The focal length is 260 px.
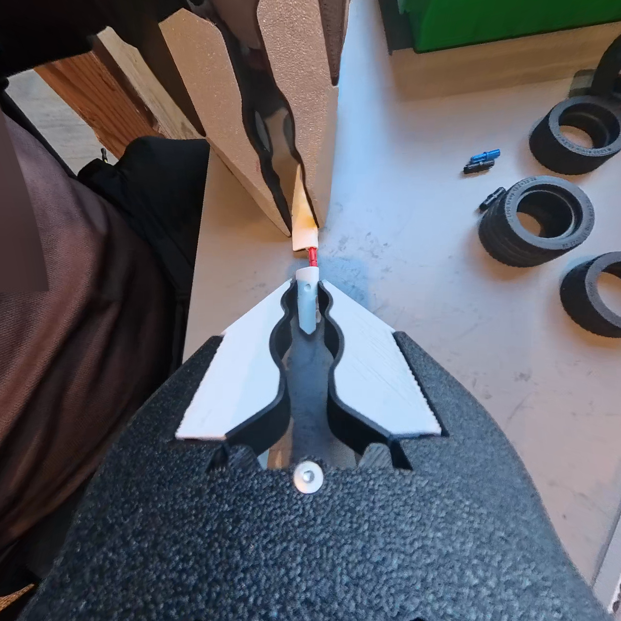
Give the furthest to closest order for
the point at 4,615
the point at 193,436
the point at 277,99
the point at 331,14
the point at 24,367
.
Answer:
1. the point at 4,615
2. the point at 277,99
3. the point at 24,367
4. the point at 331,14
5. the point at 193,436

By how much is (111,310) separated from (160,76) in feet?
0.523

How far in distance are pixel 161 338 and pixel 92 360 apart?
64 millimetres

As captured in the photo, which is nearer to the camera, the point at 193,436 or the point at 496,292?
the point at 193,436

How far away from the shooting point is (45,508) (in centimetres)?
18.8

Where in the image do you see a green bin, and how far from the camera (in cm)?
(517, 23), 17.2 cm

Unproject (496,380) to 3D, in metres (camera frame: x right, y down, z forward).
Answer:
(0.097, 0.036, 0.135)

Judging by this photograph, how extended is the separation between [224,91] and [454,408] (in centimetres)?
15.5

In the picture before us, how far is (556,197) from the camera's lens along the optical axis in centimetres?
13.4

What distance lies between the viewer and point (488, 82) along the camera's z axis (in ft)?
0.575

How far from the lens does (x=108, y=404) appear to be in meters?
0.199

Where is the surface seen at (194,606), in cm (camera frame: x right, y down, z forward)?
(-1.6, 4.2, 3.7)

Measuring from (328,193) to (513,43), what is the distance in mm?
182

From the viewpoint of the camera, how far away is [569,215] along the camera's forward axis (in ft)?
0.434

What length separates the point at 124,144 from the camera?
2.292 ft

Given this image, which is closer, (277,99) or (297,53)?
(297,53)

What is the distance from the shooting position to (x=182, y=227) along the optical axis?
289mm

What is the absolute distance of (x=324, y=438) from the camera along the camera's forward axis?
13.6 cm
